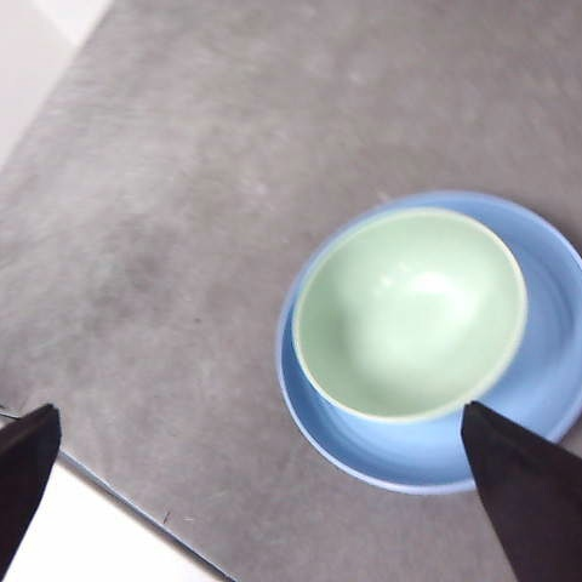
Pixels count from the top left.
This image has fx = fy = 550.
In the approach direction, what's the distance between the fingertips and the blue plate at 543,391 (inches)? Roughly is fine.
7
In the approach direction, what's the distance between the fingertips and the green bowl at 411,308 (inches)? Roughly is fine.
10
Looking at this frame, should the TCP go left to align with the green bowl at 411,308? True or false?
False
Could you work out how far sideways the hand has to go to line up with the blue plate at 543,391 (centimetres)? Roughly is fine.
right by 16
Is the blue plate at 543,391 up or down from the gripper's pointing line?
down
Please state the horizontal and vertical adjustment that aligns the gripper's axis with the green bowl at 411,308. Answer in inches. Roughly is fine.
right by 4, down by 3
